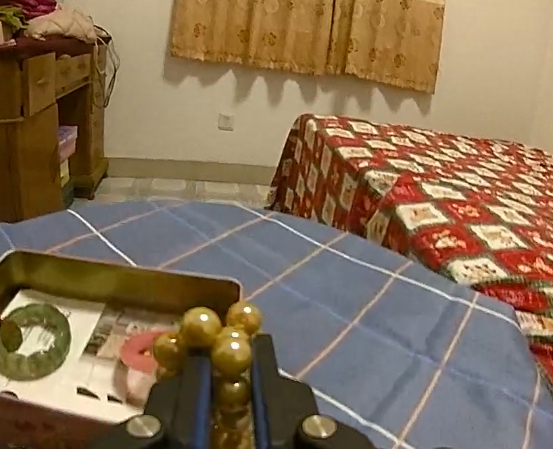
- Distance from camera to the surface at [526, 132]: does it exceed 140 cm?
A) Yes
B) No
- A)
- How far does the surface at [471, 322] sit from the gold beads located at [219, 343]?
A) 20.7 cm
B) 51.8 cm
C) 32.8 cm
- C)
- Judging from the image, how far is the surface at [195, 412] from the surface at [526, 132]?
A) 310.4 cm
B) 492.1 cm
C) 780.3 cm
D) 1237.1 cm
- A)
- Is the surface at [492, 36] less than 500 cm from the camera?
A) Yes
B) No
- A)
